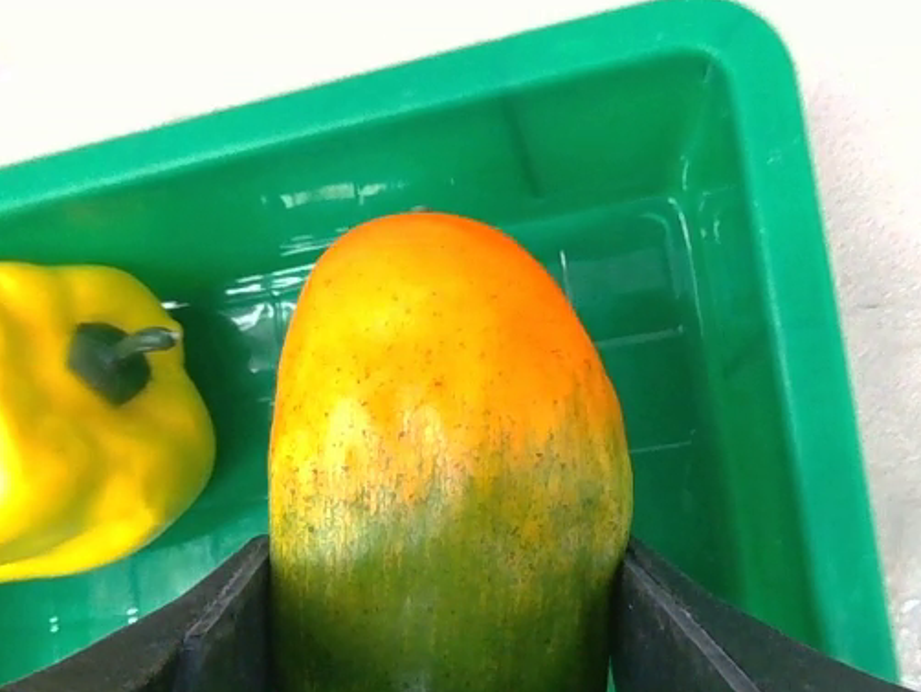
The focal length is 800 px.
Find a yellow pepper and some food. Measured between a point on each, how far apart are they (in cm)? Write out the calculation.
Yellow pepper: pixel (13, 439), depth ≈ 15.4 cm
Food: pixel (452, 474), depth ≈ 10.8 cm
Gap in the image plane ≈ 8.6 cm
Depth gap = 15.4 - 10.8 = 4.6 cm
Straight-line distance = sqrt(gap in the image plane^2 + depth gap^2) = sqrt(8.6^2 + 4.6^2) = 9.8 cm
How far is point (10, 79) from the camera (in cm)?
24.5
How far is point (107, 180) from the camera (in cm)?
16.1
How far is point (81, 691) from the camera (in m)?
0.079
